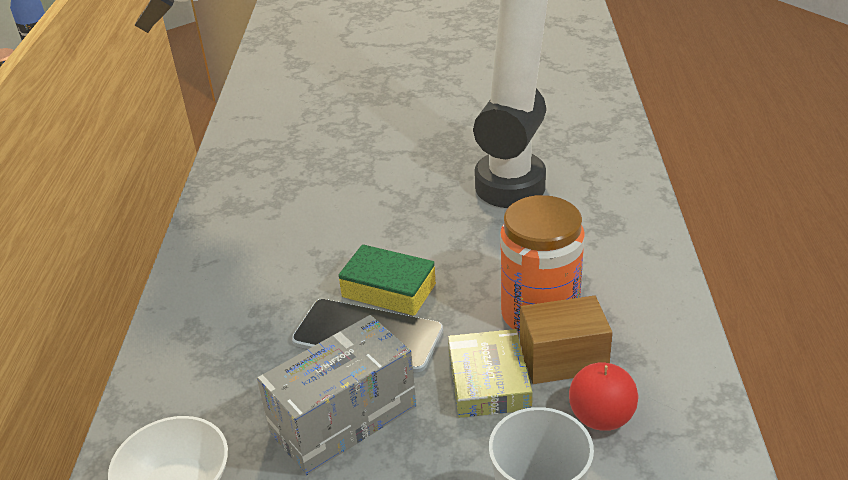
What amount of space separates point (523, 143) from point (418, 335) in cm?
27.5

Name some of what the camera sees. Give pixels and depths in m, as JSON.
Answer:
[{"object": "jar", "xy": [540, 254], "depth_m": 0.880}]

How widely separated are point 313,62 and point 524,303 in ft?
2.39

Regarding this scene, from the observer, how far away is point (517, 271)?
902mm

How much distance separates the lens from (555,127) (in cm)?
128.4

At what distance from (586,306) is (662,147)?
6.935 ft

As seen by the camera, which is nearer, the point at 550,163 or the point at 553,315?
the point at 553,315

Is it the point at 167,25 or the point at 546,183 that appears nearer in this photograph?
the point at 546,183

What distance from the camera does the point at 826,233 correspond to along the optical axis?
250.3 cm

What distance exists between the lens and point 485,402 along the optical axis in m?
0.86

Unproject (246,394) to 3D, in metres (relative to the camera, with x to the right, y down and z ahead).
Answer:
(-0.178, 0.155, 0.912)

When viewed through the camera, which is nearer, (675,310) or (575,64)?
(675,310)

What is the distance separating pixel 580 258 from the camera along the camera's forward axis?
0.91 metres

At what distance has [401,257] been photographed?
40.05 inches

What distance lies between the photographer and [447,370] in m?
0.92

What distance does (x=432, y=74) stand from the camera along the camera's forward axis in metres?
1.43

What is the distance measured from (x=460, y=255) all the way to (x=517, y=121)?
17.0 centimetres

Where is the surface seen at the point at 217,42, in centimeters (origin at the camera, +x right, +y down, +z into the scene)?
(-46.8, -44.8, 205.9)
